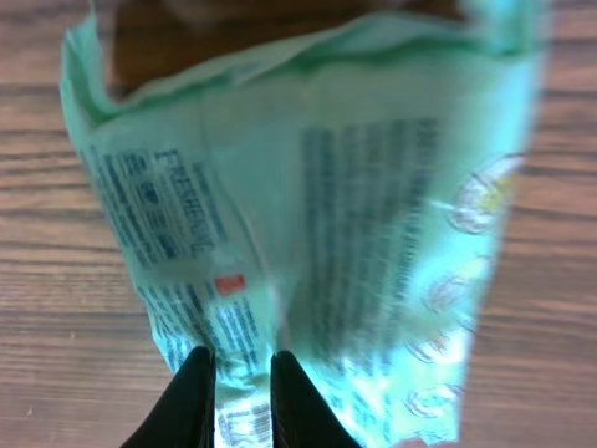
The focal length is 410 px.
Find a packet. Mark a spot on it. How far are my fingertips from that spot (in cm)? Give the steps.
Where the fingertips would meet: pixel (253, 370), depth ~ 9.5 cm
Packet: pixel (302, 167), depth ~ 8.4 cm
Forward = object depth - fingertip depth = 8.4 - 9.5 = -1.1 cm
Right of the fingertips ~ 1.0 cm
Down from the fingertips ~ -4.6 cm
Total distance = sqrt(forward**2 + right**2 + down**2) = sqrt((-1.1)**2 + 1.0**2 + (-4.6)**2) = 4.8 cm
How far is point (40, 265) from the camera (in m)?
0.110
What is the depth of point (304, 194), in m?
0.087
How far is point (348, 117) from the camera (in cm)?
7.8
